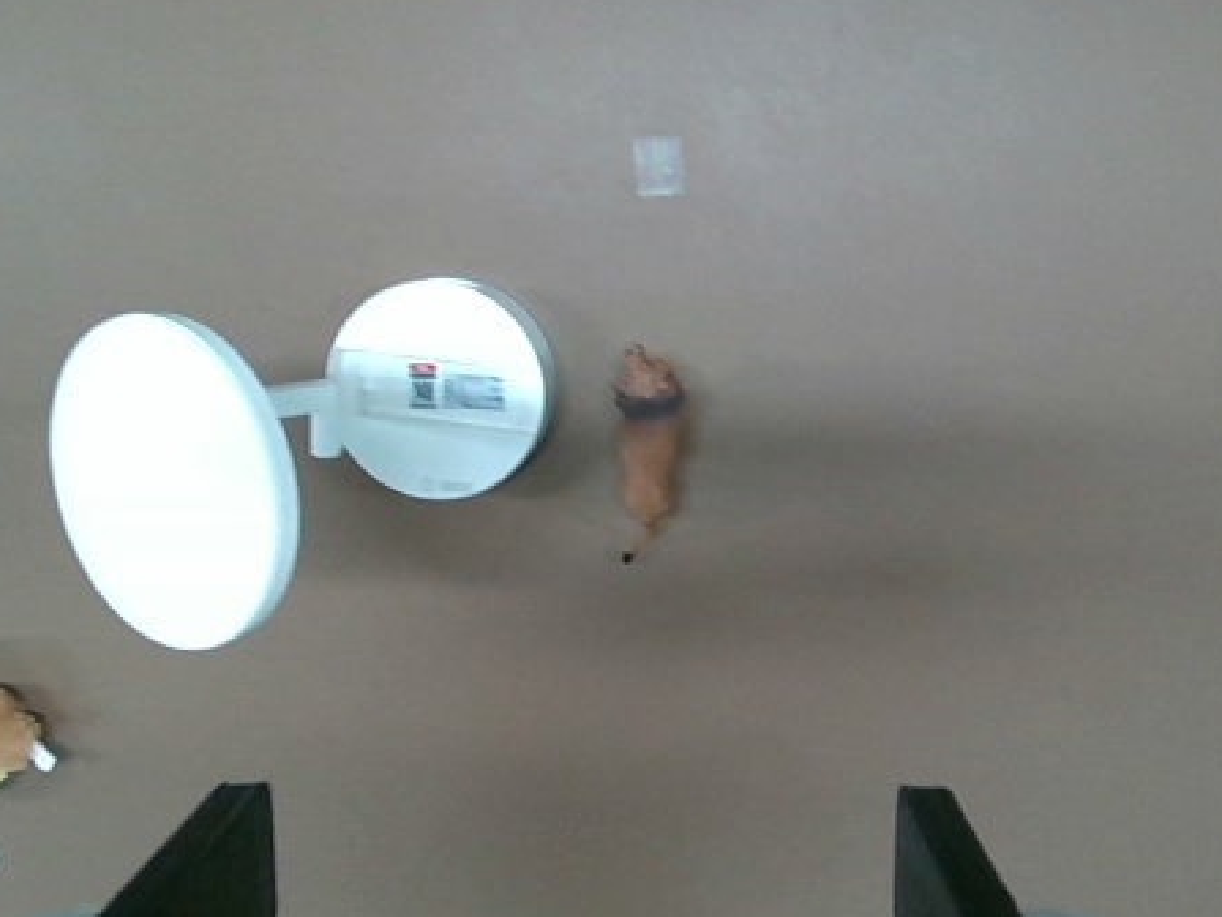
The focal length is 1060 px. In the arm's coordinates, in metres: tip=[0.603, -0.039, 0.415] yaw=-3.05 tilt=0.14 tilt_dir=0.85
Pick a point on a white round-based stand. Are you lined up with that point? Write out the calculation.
White round-based stand: pixel (175, 492)
Spot straight below the gripper: (715, 381)
Gap right in the image ≈ -0.172 m
Gap up in the image ≈ 0.001 m
Image right, in the arm's axes = (cos(yaw), sin(yaw)) = (cos(-3.05), sin(-3.05)) = (-0.996, -0.091)
Image up, in the arm's axes = (-sin(yaw), cos(yaw)) = (0.091, -0.996)
Move = gap right × image right + gap up × image up = -0.172 × (-0.996, -0.091) + 0.001 × (0.091, -0.996) = (0.171, 0.015) m
Goal = tip + move = (0.603, -0.039) + (0.171, 0.015) = (0.774, -0.024) m
Distance to move = √(0.171² + 0.015²) = 0.172 m
Lined up (within 0.02 m)? 0.172 ≥ 0.02, so no
